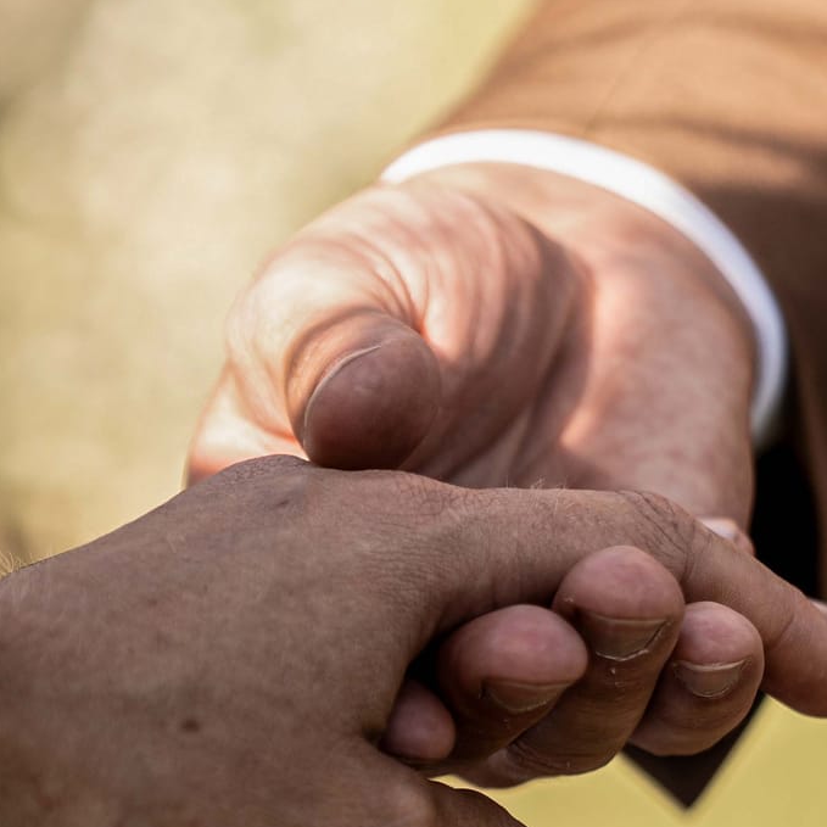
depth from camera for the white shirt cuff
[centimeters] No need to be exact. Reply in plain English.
In camera coordinates, the white shirt cuff has a depth of 100 cm.
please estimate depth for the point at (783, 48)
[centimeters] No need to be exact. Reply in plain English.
The range from the camera to the point at (783, 48) is 103 cm.
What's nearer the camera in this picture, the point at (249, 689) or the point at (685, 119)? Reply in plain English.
Comparing how far the point at (249, 689) and the point at (685, 119) are from the camera, the nearer is the point at (249, 689).
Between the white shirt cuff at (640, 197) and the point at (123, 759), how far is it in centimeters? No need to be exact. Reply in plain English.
The distance from the point at (123, 759) to the white shirt cuff at (640, 197) is 22 cm.
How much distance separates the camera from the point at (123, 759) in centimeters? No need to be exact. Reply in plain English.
Along the camera's viewing axis, the point at (123, 759) is 85 cm out.
